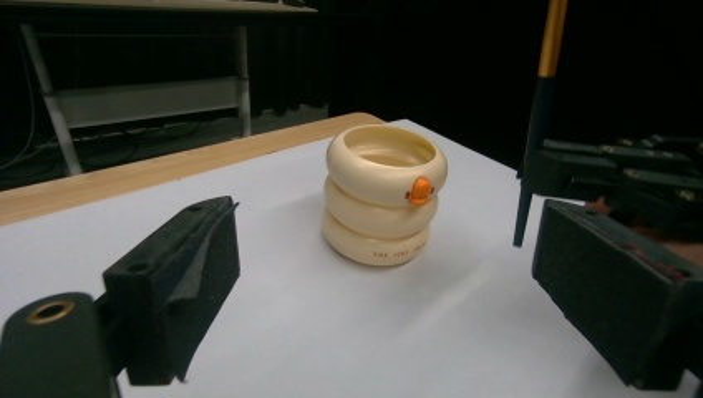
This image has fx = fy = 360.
Give your best guess for how wide the holder is. Give it in cm.
=> Around 9.3cm across.
Camera-wise, the board or the orange knob, which is closer?
=> The orange knob is the nearer one.
Estimate how far the board @ (483, 256) lies from the holder @ (382, 194) in the physical scene. Give it in cm.
=> roughly 14.7cm
